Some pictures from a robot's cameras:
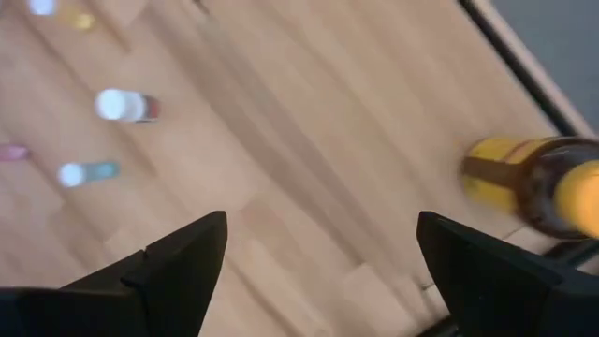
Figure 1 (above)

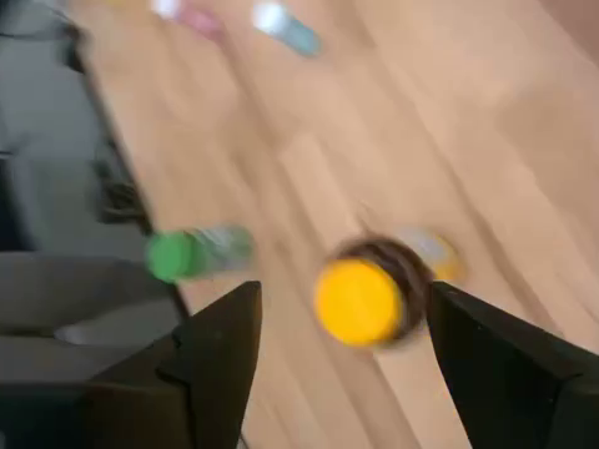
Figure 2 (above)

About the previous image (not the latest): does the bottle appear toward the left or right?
right
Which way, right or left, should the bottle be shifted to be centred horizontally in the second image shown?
right
